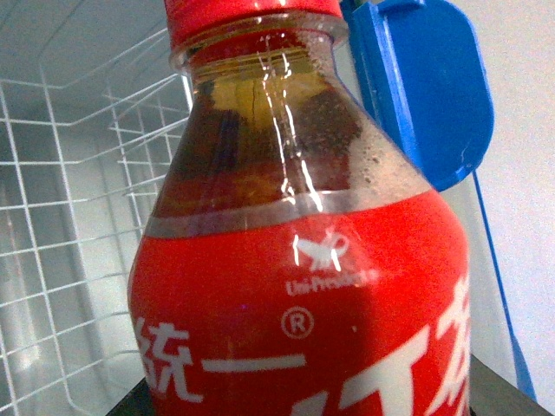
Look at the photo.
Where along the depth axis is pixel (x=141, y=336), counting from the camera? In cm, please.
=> approximately 7.0 centimeters
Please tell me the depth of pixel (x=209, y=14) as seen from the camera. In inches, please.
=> approximately 2.3 inches
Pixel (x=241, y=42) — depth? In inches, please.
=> approximately 2.5 inches
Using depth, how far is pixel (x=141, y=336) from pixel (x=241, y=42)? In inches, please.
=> approximately 2.4 inches
